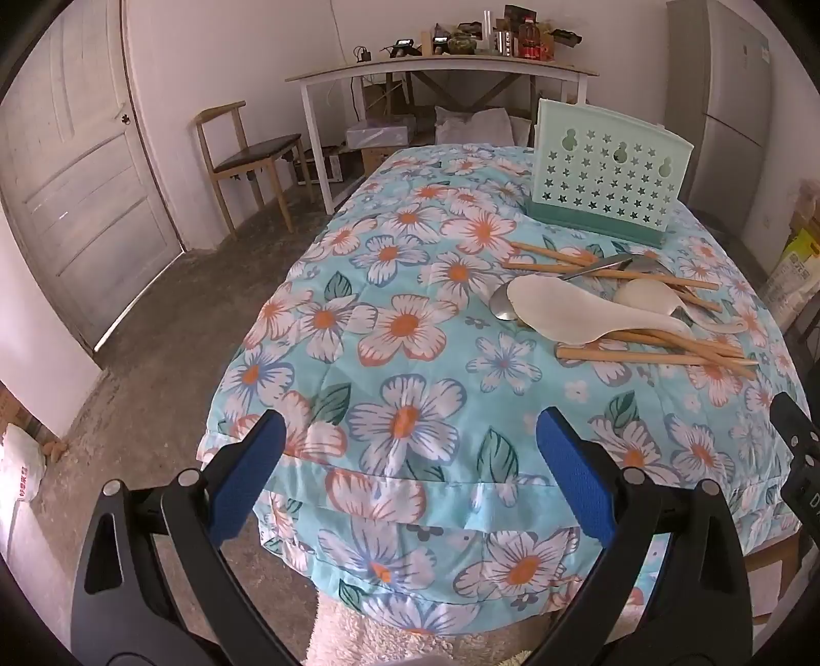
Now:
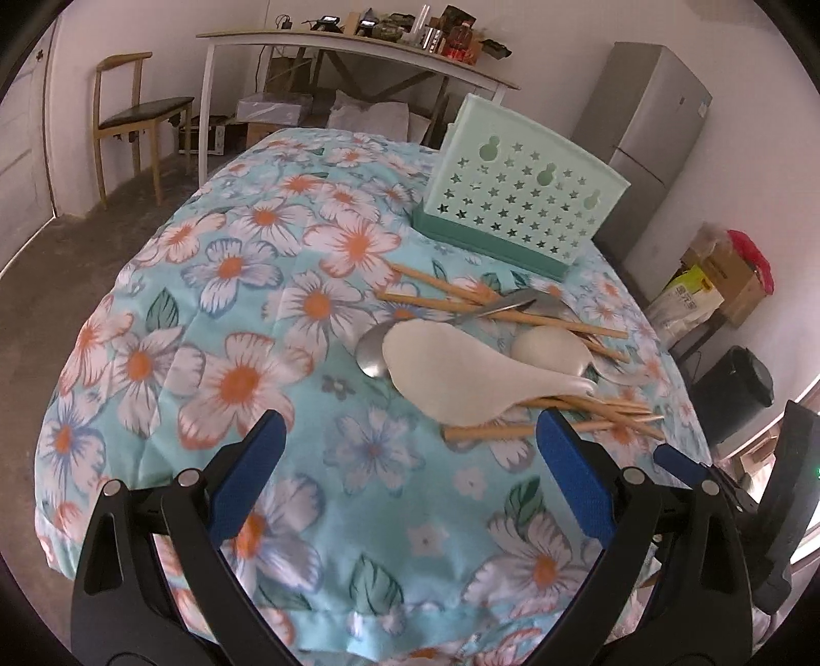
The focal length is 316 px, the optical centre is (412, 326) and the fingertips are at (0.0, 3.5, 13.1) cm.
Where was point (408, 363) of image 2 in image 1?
[527, 302]
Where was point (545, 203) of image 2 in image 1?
[627, 178]
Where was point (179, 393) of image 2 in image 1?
[358, 332]
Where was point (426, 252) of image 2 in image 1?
[538, 231]
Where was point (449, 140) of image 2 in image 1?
[537, 139]
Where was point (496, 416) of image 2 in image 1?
[597, 341]
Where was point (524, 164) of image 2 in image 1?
[600, 147]
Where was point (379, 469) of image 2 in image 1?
[507, 375]
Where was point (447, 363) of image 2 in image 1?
[556, 304]
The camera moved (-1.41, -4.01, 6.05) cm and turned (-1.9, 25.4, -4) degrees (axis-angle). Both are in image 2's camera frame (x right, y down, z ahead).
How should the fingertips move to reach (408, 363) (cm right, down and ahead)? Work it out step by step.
Match in image 1: (527, 302)
Lens distortion: small
Corrected for the turn = (527, 302) rotated by (1.9, -25.4, 4) degrees = (384, 296)
Disparity in y = 296 − 363 = -67 px
Pixels from centre = 296 − 326 = -30 px
Depth = (focal length × move down − pixels from centre × move ahead) / disparity = (316 × (-4.01) − (-30) × 6.05) / (-67) = (-1267.16 − (-181.5)) / (-67) = -1085.66 / (-67) = 16.2 cm
Right of the camera = (x − centre x) × depth / focal length = (408 − 412) × 16.2 / 316 = -0.2 cm
Down from the camera = (y − centre y) × depth / focal length = (363 − 326) × 16.2 / 316 = 1.9 cm
From the fingertips = (right, down, depth) − fingertips = (-0.2, 1.9, 16.2) − (0.0, 3.5, 13.1) = (-0.2, -1.6, 3.1) cm
Between the fingers? no
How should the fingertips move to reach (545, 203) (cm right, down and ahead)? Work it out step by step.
Match in image 1: (627, 178)
Lens distortion: too large to triangulate
Depth ≈ 26.7 cm
Right of the camera ≈ 12.7 cm
Down from the camera ≈ -11.8 cm
From the fingertips = (right, down, depth) − fingertips = (12.7, -11.8, 26.7) − (0.0, 3.5, 13.1) = (12.7, -15.3, 13.6) cm
Between the fingers? no
